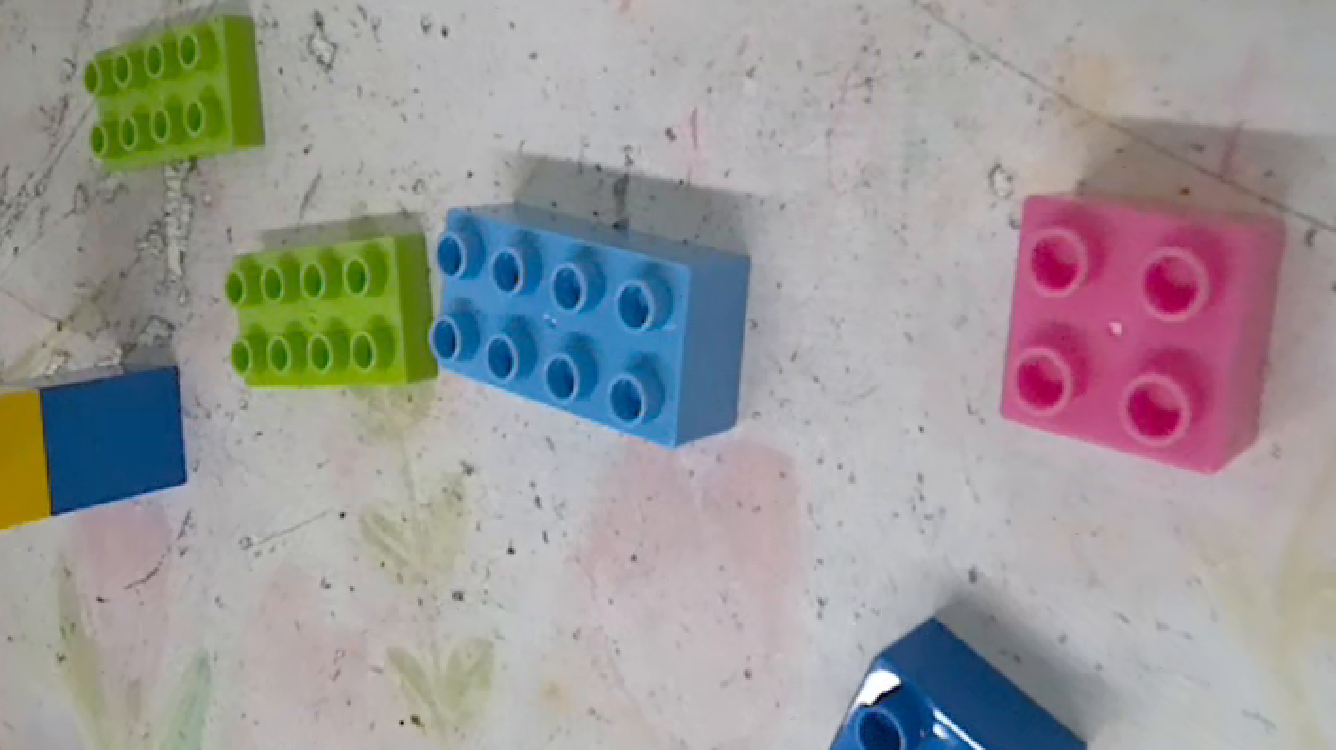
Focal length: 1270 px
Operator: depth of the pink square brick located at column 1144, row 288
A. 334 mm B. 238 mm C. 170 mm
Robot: C
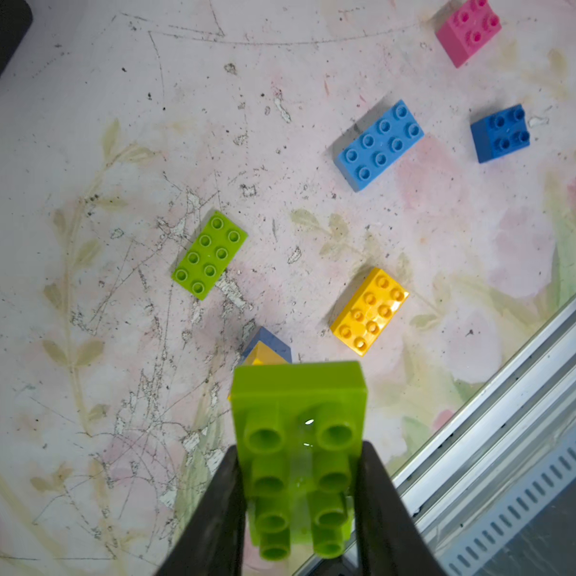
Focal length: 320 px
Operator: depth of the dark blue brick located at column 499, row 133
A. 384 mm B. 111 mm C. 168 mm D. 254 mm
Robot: D
